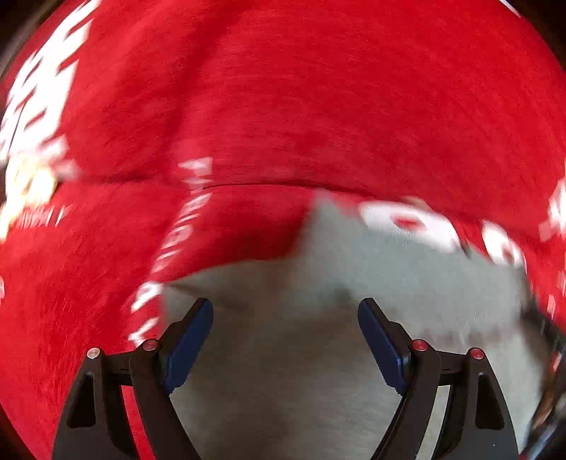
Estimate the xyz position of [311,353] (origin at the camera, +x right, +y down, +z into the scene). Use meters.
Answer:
(0.018, 0.075, 0.133)

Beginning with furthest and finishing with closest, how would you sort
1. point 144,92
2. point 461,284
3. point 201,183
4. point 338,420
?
point 201,183, point 461,284, point 144,92, point 338,420

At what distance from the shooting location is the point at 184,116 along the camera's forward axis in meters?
0.174

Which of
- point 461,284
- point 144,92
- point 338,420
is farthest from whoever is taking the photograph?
point 461,284

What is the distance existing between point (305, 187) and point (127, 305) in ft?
0.727

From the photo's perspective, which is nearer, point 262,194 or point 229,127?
point 229,127

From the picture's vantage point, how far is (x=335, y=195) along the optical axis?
0.238 metres

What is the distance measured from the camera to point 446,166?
0.162 meters

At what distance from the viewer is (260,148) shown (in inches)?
7.74

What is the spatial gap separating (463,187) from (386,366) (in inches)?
8.48

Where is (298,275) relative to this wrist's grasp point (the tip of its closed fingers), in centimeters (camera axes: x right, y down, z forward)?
(1.0, -0.9, 3.4)

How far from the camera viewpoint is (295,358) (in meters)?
0.130

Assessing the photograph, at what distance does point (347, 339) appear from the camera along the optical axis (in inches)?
5.49

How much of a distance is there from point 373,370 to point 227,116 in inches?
9.49

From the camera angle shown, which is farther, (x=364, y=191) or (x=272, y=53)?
(x=364, y=191)

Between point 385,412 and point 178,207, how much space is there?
11.45 inches

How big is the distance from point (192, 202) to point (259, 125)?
12.3cm

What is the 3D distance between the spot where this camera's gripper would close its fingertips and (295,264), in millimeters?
44

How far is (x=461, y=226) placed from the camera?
231 mm

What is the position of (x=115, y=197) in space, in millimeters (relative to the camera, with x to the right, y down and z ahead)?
(-218, -56, 214)

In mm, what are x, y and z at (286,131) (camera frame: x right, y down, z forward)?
(1, -97, 176)

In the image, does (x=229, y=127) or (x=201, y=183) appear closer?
(x=229, y=127)

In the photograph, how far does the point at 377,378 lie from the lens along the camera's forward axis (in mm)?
123

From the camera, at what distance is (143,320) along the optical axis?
0.147 meters

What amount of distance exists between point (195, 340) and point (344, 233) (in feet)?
0.507

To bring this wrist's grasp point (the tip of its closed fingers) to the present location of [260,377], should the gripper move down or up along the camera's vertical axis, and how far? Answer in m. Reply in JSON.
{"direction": "down", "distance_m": 0.053}

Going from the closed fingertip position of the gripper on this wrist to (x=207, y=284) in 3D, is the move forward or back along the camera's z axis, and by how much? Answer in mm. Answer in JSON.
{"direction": "forward", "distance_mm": 22}
